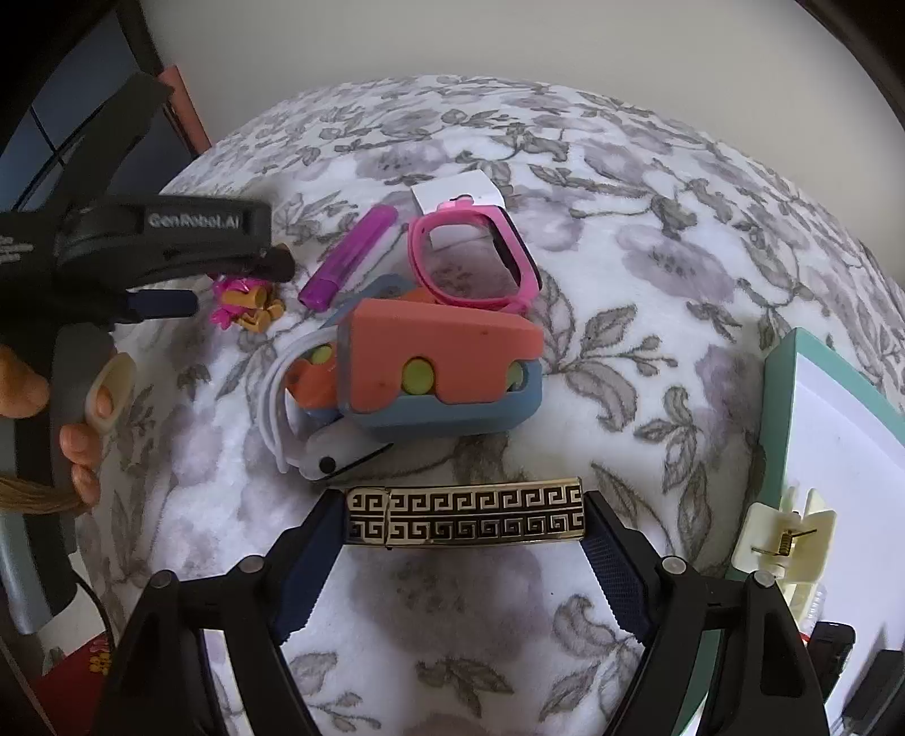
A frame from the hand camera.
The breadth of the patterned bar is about 1.9 cm.
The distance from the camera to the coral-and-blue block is 10.0 cm.
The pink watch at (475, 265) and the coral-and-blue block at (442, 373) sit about 8.9 cm from each other.
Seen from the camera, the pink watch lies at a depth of 16.5 cm.
